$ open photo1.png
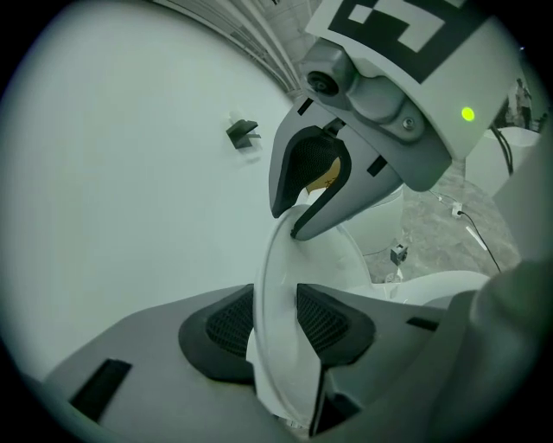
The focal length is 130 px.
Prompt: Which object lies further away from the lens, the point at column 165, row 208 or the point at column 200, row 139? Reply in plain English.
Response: It's the point at column 200, row 139.

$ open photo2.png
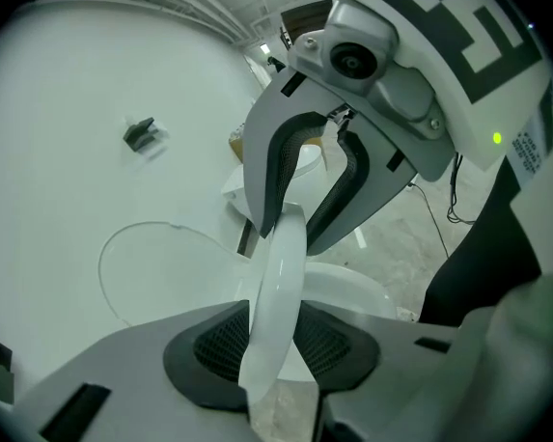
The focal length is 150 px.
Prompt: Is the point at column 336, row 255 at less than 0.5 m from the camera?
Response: no

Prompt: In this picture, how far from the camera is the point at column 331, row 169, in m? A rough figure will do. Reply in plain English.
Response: About 1.42 m from the camera.

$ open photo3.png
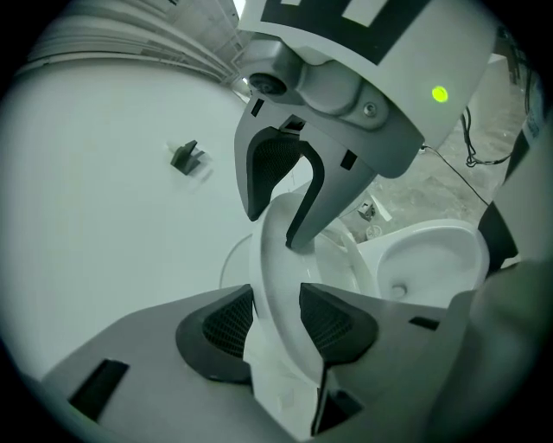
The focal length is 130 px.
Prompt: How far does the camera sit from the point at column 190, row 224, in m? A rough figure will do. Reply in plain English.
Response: About 0.45 m from the camera.

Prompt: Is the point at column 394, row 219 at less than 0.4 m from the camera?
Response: no

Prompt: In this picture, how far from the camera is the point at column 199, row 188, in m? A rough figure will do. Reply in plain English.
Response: Roughly 0.57 m from the viewpoint.

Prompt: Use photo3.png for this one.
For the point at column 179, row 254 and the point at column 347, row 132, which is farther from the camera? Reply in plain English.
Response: Probably the point at column 179, row 254.

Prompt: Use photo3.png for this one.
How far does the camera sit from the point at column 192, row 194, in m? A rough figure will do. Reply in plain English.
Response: It's about 0.52 m away.

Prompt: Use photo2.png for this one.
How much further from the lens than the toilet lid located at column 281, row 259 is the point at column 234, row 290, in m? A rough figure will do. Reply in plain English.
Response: 0.38 m farther.

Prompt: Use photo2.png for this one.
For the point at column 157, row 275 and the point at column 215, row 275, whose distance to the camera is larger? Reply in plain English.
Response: The point at column 215, row 275 is the more distant one.

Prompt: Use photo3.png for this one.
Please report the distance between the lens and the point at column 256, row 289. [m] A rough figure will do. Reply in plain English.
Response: I'd estimate 0.08 m.

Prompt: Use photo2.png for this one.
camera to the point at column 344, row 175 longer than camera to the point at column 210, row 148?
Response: no

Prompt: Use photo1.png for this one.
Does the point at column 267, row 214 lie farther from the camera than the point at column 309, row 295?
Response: yes

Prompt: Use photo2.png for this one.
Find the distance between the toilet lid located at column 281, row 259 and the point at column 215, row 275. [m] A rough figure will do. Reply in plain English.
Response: Roughly 0.44 m.

